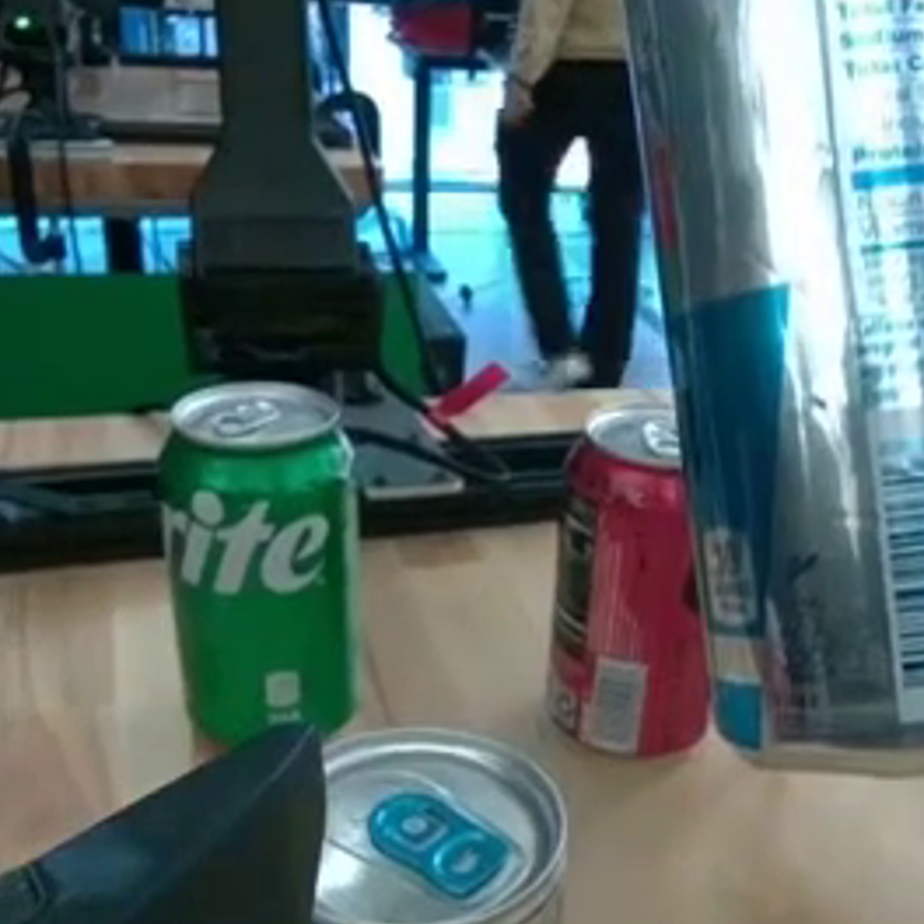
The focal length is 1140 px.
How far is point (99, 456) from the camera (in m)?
0.613
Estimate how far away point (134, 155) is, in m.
1.374
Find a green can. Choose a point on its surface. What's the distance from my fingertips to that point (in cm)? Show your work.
Where the fingertips would meet: pixel (704, 786), depth ≈ 10.9 cm
Green can: pixel (257, 460), depth ≈ 35.7 cm
Ahead = object depth - fingertip depth = 35.7 - 10.9 = 24.8 cm
Right of the fingertips ≈ -11.6 cm
Down from the fingertips ≈ -6.0 cm
Distance = √(ahead² + right² + down²) = √(24.8² + (-11.6)² + (-6.0)²) = 28.0 cm
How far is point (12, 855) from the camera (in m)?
0.362
